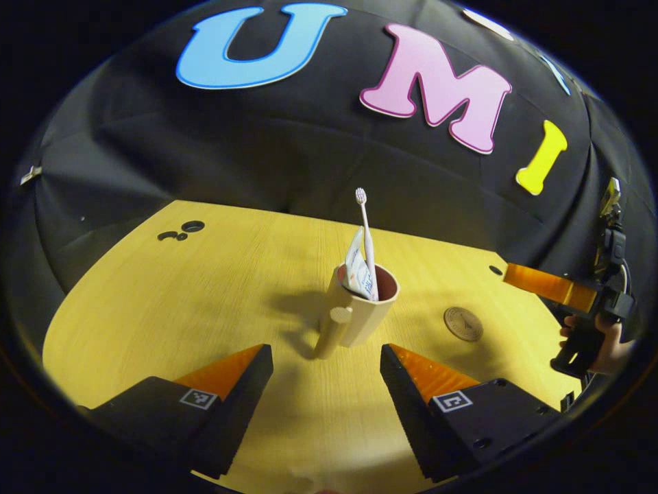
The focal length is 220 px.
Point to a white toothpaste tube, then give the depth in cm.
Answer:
[356, 271], 18.9 cm

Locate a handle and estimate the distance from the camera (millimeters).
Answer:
(332, 333), 179 millimeters

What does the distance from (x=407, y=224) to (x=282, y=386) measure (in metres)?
0.510

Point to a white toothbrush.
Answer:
(367, 236)

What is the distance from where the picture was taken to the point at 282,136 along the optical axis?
37.5 centimetres

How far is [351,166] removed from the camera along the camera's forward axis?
1.422 ft

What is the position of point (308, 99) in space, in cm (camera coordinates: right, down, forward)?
(-3.7, -30.9, 31.7)

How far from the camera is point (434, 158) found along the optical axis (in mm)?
410

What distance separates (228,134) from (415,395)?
0.507 metres

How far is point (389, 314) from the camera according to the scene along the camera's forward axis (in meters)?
0.313

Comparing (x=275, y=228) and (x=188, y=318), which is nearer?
(x=188, y=318)

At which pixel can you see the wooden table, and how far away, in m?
(221,295), 0.272 m

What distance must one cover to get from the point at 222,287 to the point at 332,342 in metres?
0.187

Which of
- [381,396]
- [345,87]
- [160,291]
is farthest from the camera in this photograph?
[345,87]

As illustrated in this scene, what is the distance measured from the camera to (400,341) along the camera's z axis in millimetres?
267

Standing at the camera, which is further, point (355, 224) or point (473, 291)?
point (355, 224)

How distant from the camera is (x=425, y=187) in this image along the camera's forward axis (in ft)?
1.537

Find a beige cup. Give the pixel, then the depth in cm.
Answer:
[371,312], 20.4 cm

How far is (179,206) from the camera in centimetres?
45.7

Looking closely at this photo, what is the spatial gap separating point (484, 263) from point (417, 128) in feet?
1.613

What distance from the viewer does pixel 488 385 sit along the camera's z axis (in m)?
0.061

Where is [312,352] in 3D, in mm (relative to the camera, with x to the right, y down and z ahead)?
(-20, 140, 230)

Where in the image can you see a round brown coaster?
(463, 324)
